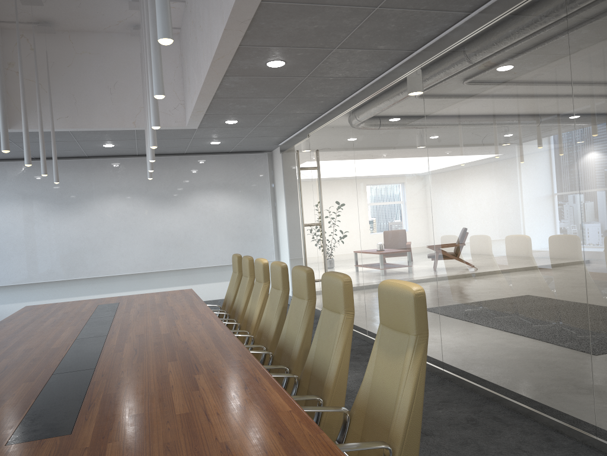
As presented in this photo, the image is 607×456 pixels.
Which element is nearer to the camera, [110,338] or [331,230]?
[110,338]

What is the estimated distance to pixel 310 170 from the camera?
31.2 feet

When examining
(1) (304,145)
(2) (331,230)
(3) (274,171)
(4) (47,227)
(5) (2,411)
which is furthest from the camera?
(3) (274,171)

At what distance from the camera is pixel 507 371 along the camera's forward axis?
4.63 meters

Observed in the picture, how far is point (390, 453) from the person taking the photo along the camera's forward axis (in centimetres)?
250

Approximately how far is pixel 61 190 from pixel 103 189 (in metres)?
0.80

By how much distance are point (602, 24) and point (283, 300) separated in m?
3.29

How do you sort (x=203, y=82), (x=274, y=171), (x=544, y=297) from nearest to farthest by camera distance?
(x=544, y=297), (x=203, y=82), (x=274, y=171)

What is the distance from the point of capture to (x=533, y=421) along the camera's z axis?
4.32m

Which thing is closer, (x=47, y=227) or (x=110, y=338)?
(x=110, y=338)

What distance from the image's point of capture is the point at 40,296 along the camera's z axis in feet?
35.6

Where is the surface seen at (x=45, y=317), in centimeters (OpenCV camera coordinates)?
(-298, 104, 607)

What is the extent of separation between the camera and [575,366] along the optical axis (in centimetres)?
387

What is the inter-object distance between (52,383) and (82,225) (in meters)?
8.36

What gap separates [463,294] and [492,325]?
19.2 inches

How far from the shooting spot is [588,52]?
3563 millimetres

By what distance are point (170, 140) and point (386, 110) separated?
4.88 meters

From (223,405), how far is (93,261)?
9.31 m

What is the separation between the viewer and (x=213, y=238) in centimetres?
1170

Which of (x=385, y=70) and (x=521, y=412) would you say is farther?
(x=385, y=70)

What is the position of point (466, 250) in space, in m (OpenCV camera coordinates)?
(1.57, 0.21, 5.08)

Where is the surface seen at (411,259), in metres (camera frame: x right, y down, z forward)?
(1.26, 0.36, 6.15)

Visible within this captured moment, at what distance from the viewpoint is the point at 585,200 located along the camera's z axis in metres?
3.67
